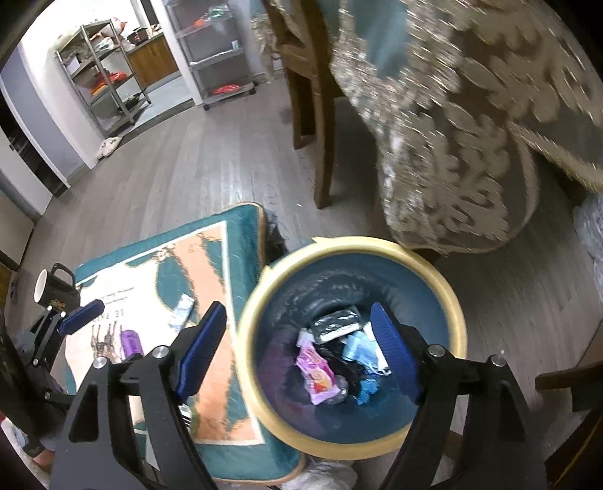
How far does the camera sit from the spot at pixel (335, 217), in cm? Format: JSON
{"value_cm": 62.7}
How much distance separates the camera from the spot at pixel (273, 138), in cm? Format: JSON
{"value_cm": 86.9}
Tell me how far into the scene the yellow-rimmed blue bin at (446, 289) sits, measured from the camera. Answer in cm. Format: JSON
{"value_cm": 22.7}
